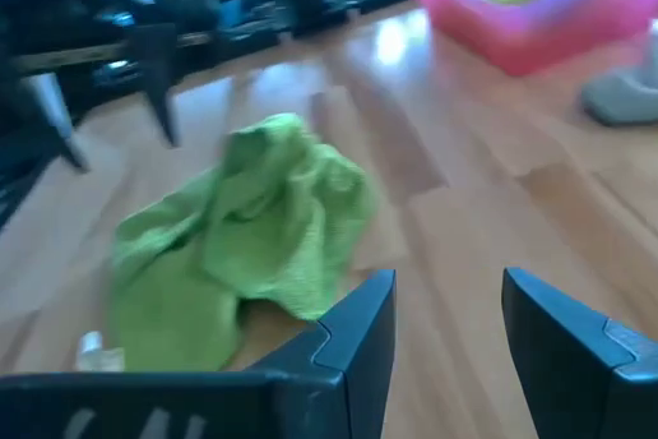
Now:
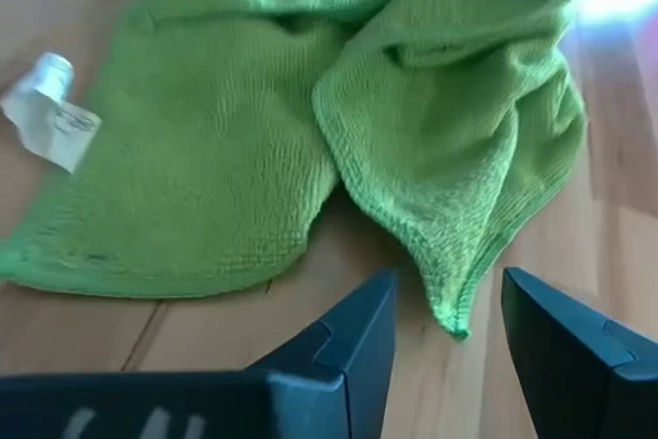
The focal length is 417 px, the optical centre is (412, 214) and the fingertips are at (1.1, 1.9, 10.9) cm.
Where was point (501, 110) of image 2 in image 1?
[301, 204]
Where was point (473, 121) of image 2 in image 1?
[291, 219]
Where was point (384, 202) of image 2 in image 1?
[260, 287]
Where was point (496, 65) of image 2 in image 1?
[288, 186]
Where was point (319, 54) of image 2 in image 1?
[200, 246]
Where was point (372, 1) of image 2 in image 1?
[210, 204]
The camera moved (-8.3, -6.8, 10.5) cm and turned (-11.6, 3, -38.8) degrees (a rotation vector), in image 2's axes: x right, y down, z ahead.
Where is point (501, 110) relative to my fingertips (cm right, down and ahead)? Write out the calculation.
Match in image 1: (301, 204)
Lens distortion: small
With the camera's turn undone = (301, 204) rotated by (11.6, -3, 38.8) degrees = (335, 44)
Shift in x = 335 - 501 = -166 px
Pixels from centre = 335 - 412 = -77 px
Depth = (focal length * move right - pixels from centre * move ahead) / shift = (417 * (-8.3) - (-77) * 10.5) / (-166) = (-3461.1 - (-808.5)) / (-166) = -2652.6 / (-166) = 16.0 cm
Right of the camera = (x - centre x) * depth / focal length = (501 - 412) * 16.0 / 417 = 3.4 cm
Down from the camera = (y - centre y) * depth / focal length = (110 - 214) * 16.0 / 417 = -4.0 cm
Offset = (right, down, depth) - fingertips = (3.4, -4.0, 16.0) - (1.1, 1.9, 10.9) = (2.3, -5.9, 5.1) cm
Between the fingers? no
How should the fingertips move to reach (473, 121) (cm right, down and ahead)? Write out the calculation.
Match in image 1: (291, 219)
Lens distortion: small
With the camera's turn undone = (291, 219) rotated by (11.6, -3, 38.8) degrees = (317, 50)
Shift in x = 317 - 473 = -156 px
Pixels from centre = 317 - 412 = -95 px
Depth = (focal length * move right - pixels from centre * move ahead) / shift = (417 * (-8.3) - (-95) * 10.5) / (-156) = (-3461.1 - (-997.5)) / (-156) = -2463.6 / (-156) = 15.8 cm
Right of the camera = (x - centre x) * depth / focal length = (473 - 412) * 15.8 / 417 = 2.3 cm
Down from the camera = (y - centre y) * depth / focal length = (121 - 214) * 15.8 / 417 = -3.5 cm
Offset = (right, down, depth) - fingertips = (2.3, -3.5, 15.8) - (1.1, 1.9, 10.9) = (1.2, -5.4, 4.9) cm
Between the fingers? no
